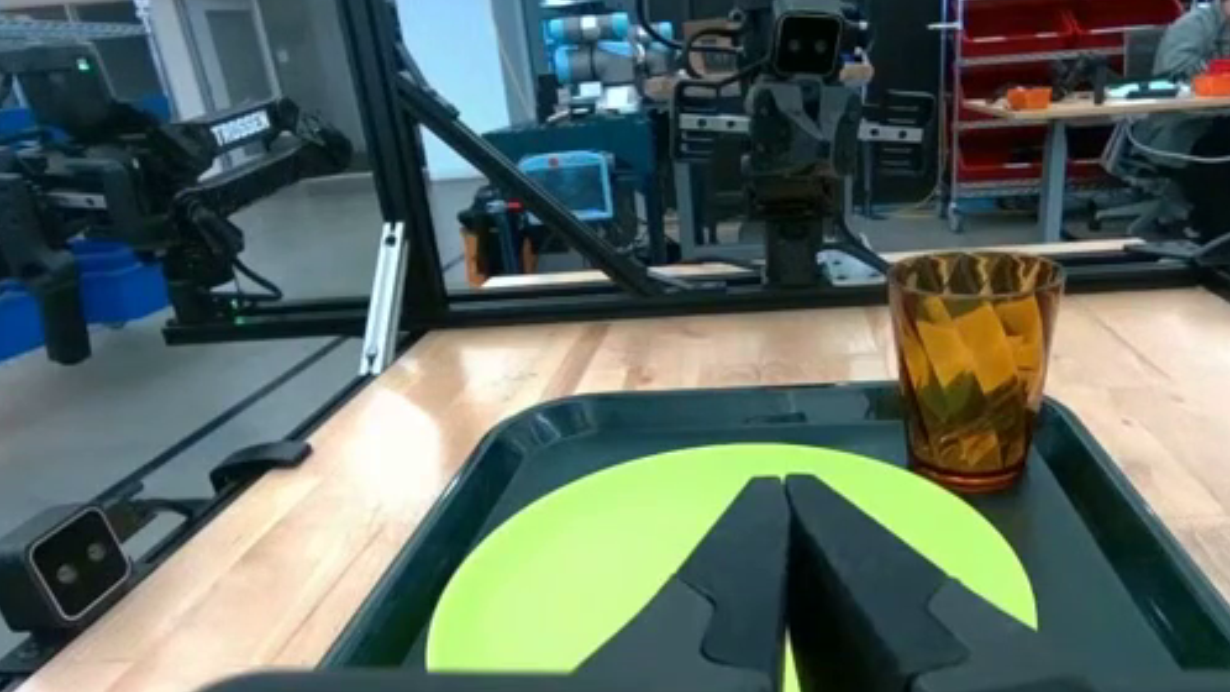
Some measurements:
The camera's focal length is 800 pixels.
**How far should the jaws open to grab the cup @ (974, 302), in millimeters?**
71mm

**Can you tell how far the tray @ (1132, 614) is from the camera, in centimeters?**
32.0cm

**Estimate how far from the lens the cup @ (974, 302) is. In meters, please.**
0.376m

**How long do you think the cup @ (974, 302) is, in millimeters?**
126mm

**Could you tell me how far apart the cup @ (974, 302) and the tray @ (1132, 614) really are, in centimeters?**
14.9cm

